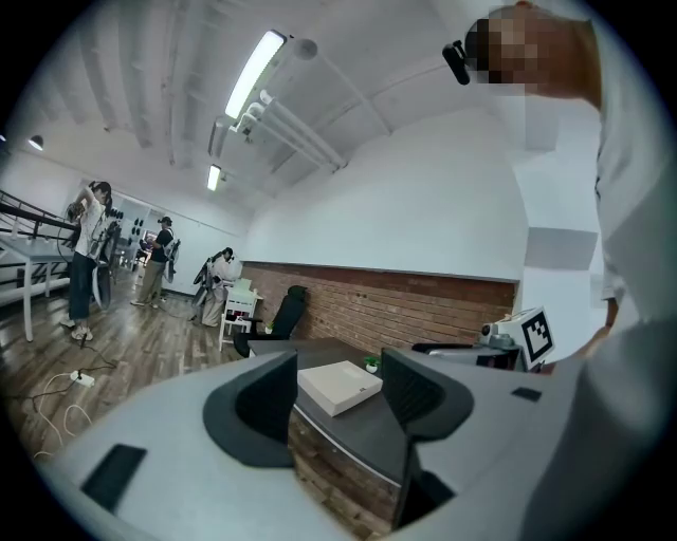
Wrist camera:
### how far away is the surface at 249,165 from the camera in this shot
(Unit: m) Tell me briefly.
Looks like 2.44 m.

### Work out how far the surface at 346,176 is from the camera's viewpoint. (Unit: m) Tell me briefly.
Depth: 1.78 m.

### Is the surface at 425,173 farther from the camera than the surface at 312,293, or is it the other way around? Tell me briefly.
the surface at 312,293

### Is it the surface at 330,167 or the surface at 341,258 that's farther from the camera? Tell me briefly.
The surface at 330,167 sits farther back.

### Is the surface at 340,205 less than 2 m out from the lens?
yep

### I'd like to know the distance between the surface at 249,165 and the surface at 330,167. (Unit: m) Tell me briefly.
Approximately 1.78 m.

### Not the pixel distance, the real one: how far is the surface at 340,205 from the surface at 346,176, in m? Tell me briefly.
I'd say 0.43 m.

